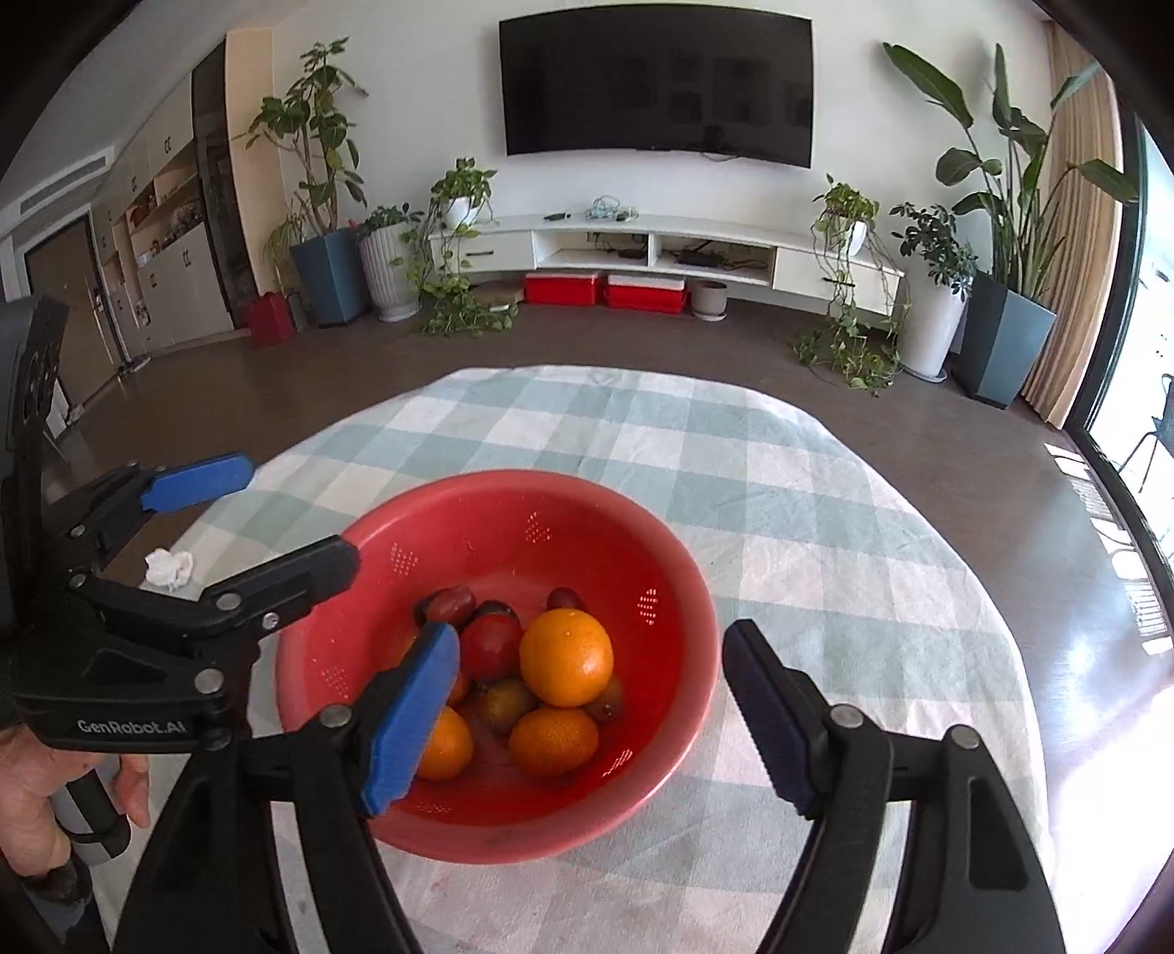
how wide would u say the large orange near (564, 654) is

~37 millimetres

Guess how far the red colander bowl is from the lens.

~254 millimetres

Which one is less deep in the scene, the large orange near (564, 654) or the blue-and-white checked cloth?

The large orange

